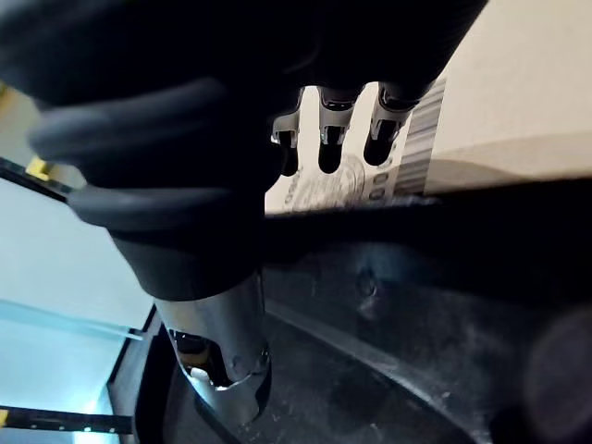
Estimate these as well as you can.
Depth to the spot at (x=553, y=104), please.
The camera is 9.9 centimeters from the spot at (x=553, y=104).
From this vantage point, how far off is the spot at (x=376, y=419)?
I'd say 12.0 centimeters.
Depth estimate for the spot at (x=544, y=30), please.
That's 11.3 centimeters.
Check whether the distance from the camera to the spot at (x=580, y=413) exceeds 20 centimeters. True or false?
False
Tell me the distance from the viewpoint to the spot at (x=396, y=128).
It's 12.5 centimeters away.
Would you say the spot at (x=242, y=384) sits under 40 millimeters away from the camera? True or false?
False
